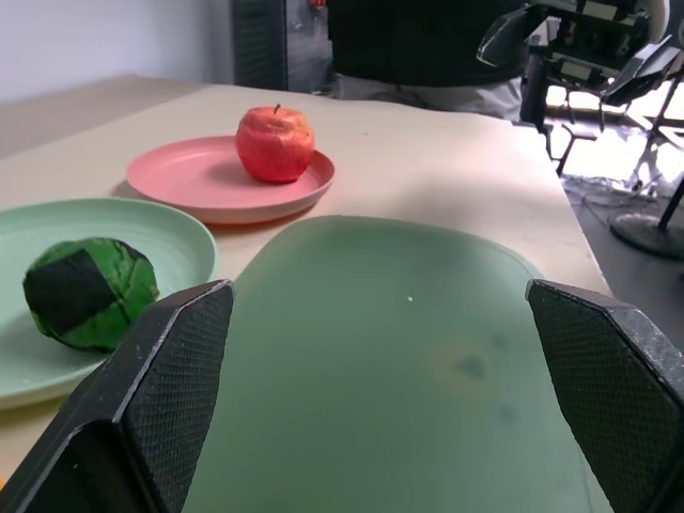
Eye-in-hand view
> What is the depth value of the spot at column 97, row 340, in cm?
20.5
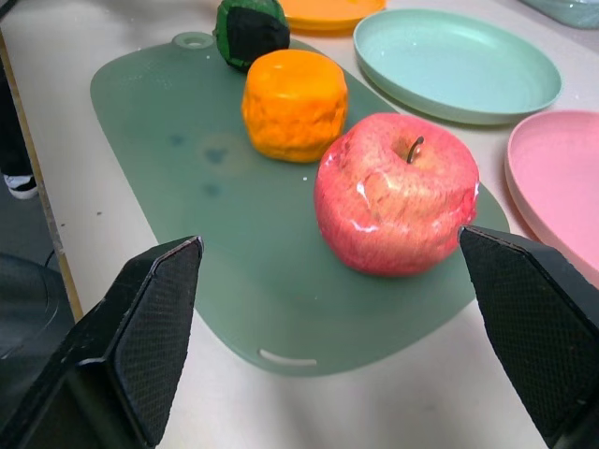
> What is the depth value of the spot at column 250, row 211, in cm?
22.3
